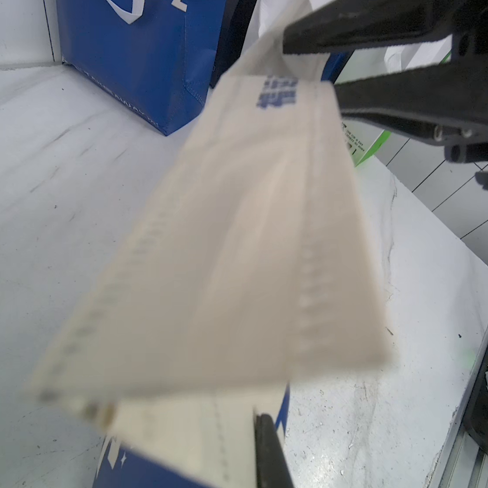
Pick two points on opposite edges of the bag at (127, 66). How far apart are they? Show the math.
Physical span ≈ 19.6 cm
Edge pixels: (74, 66), (212, 66)
Apparent span = 212 − 74 = 138 px
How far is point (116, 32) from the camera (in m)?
0.36
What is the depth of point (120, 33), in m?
0.36
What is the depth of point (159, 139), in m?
0.42
